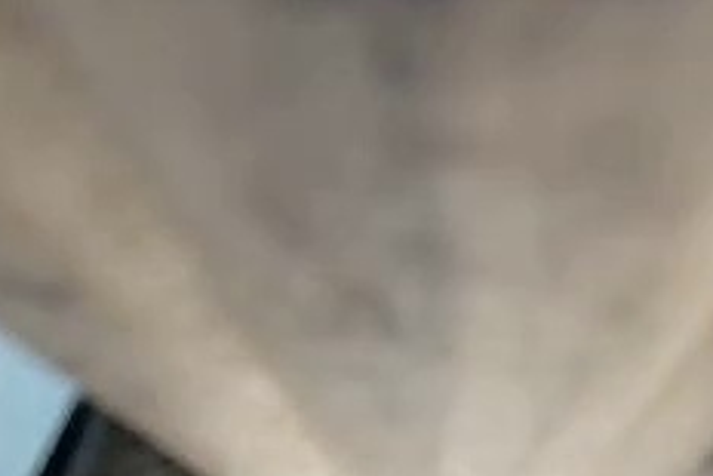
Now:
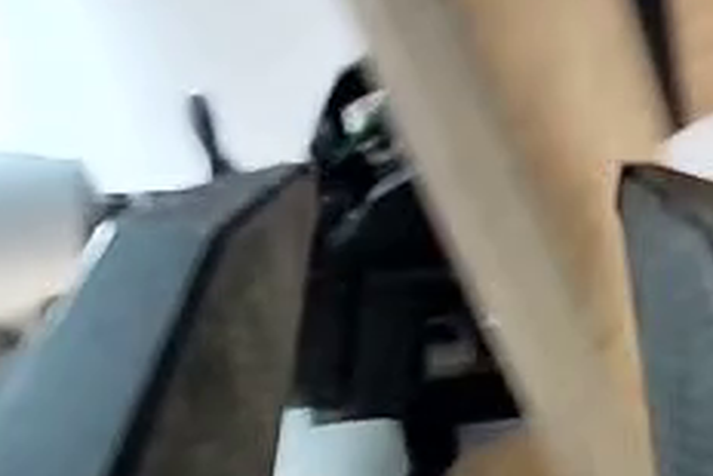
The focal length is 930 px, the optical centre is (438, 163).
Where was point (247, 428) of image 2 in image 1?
on the gripper
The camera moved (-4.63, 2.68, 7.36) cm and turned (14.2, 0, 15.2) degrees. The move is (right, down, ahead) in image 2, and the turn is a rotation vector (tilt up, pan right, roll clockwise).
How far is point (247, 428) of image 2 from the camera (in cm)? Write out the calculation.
Match in image 1: it moves with the camera, so can't triangulate
Depth ≈ 7.5 cm
